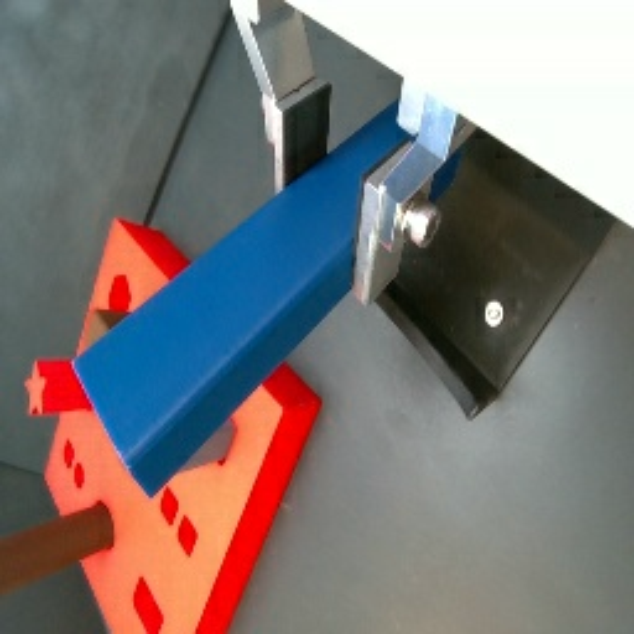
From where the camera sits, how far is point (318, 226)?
144mm

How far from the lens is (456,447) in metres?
0.235

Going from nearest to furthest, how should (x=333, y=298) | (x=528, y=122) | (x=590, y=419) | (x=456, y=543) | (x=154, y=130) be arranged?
(x=528, y=122) → (x=333, y=298) → (x=590, y=419) → (x=456, y=543) → (x=154, y=130)

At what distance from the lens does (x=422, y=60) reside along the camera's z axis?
75 millimetres

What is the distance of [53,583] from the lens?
16.69 inches

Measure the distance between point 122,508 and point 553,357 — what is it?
0.336m

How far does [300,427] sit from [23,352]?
0.351 m

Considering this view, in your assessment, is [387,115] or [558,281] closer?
[387,115]

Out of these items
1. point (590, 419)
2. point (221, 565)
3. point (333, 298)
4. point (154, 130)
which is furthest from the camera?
point (154, 130)

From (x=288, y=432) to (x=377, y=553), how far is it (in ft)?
0.280

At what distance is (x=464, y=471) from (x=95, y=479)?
319 millimetres

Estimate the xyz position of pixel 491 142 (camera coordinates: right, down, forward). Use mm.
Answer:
(107, -78, 225)

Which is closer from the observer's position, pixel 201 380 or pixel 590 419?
pixel 201 380

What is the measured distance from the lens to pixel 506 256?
0.219 meters

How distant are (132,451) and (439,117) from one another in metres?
0.107

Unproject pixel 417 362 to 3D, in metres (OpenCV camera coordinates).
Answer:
(0.070, 0.021, 0.250)

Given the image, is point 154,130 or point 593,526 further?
point 154,130

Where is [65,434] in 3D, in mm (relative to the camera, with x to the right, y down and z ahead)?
(-246, 87, 388)

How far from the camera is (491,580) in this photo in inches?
8.73

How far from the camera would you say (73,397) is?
13.14 inches

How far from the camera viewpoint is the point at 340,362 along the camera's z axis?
280 mm

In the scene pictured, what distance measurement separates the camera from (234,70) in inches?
13.75

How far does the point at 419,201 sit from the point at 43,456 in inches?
21.05
